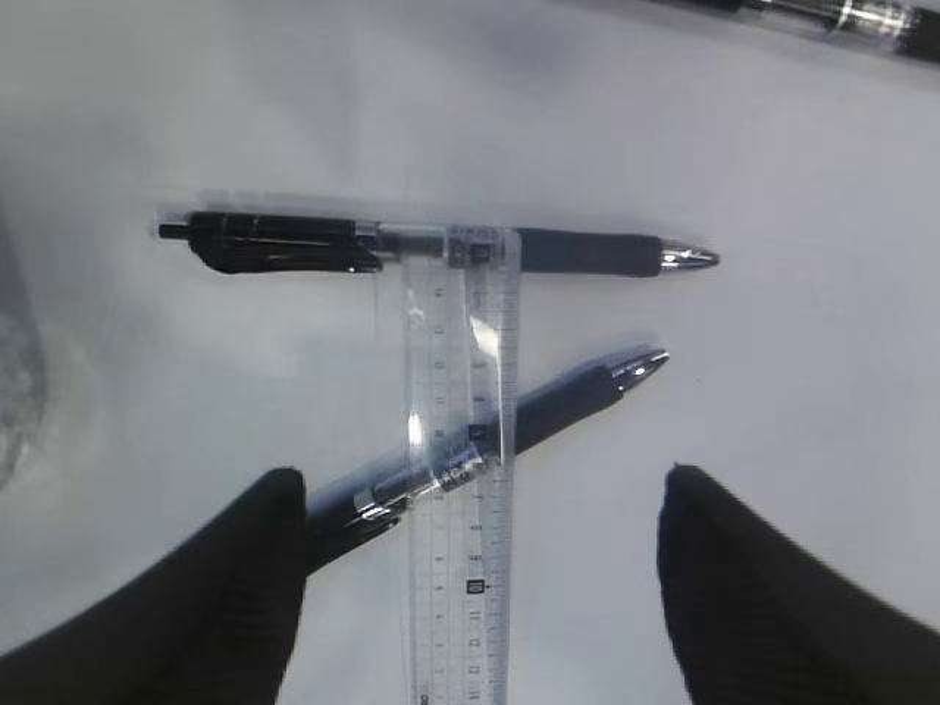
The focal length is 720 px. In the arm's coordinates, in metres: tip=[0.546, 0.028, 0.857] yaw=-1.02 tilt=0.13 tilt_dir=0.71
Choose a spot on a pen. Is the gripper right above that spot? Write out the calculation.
Pen: pixel (237, 243)
Where the gripper would land: (486, 368)
Gap right in the image ≈ -0.065 m
Gap up in the image ≈ 0.035 m
Image right, in the arm's axes = (cos(yaw), sin(yaw)) = (cos(-1.02), sin(-1.02)) = (0.523, -0.852)
Image up, in the arm's axes = (-sin(yaw), cos(yaw)) = (0.852, 0.523)
Move = gap right × image right + gap up × image up = -0.065 × (0.523, -0.852) + 0.035 × (0.852, 0.523) = (-0.004, 0.074) m
Target = tip + move = (0.546, 0.028) + (-0.004, 0.074) = (0.542, 0.102) m
Length of the move = √((-0.004)² + 0.074²) = 0.074 m
Lined up (within 0.02 m)? 0.074 ≥ 0.02, so no
